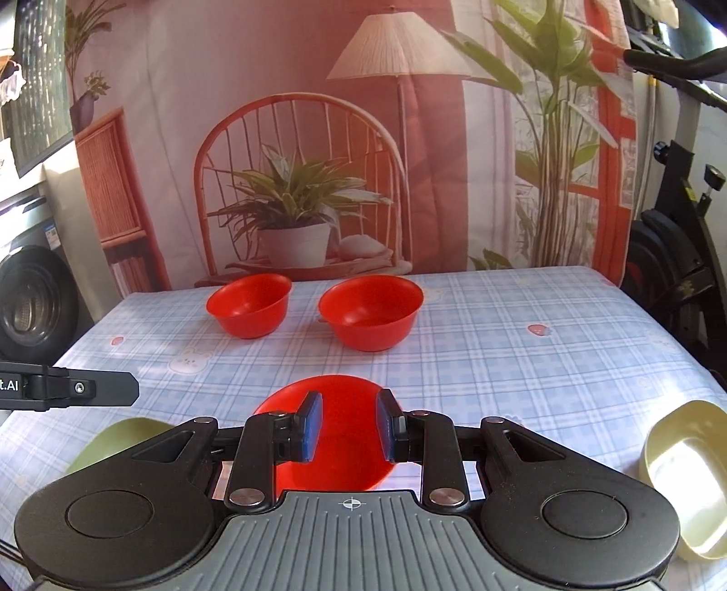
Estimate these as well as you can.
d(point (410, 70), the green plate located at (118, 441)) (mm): 655
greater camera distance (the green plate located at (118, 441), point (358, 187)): point (358, 187)
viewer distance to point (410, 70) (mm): 452
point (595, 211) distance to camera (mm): 526
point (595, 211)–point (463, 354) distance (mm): 482
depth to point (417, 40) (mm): 418
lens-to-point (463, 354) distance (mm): 353
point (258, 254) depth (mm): 670
